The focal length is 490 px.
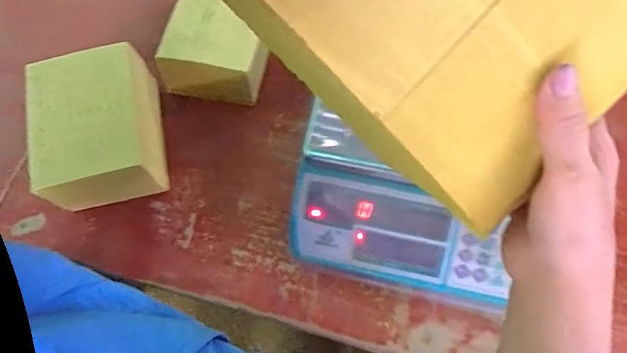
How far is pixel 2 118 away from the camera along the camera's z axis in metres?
0.623

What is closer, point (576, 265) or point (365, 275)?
point (576, 265)

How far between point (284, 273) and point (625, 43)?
15.47 inches

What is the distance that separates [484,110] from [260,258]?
365 mm

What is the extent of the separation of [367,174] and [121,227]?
29.6cm

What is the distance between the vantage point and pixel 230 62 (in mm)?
589

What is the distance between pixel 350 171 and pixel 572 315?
0.899 feet

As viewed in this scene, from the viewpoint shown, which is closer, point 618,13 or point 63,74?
point 618,13

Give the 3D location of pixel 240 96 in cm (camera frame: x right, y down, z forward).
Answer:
(-9.2, -10.1, 61.6)

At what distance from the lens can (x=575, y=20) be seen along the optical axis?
0.252 metres

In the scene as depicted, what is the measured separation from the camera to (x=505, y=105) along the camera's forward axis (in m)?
0.254

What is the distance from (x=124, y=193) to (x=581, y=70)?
480 millimetres

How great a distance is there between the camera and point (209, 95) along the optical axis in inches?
24.56

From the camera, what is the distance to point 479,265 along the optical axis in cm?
50.0

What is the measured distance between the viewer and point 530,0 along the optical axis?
0.237 m

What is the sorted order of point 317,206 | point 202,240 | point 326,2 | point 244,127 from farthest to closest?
point 244,127, point 202,240, point 317,206, point 326,2

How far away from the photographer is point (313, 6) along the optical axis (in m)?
0.203

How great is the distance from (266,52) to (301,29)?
42.7cm

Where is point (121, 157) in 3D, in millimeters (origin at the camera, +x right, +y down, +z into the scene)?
(-196, -19, 503)

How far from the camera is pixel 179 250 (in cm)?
56.4

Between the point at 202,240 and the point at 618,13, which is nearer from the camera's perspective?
the point at 618,13

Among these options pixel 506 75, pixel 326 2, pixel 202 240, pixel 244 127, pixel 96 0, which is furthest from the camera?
pixel 96 0

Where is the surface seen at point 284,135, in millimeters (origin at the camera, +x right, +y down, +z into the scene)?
(-36, -52, 622)
